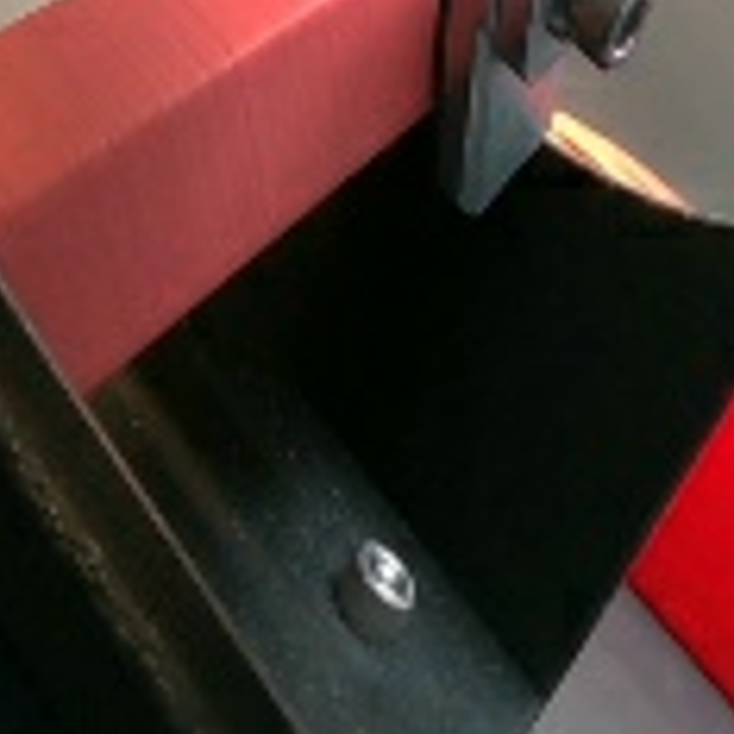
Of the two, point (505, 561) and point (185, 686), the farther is point (505, 561).
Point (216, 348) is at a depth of 163 millimetres.
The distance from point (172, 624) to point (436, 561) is 94 millimetres.
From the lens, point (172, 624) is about 70 millimetres away.
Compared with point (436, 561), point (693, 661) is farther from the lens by 63 millimetres.
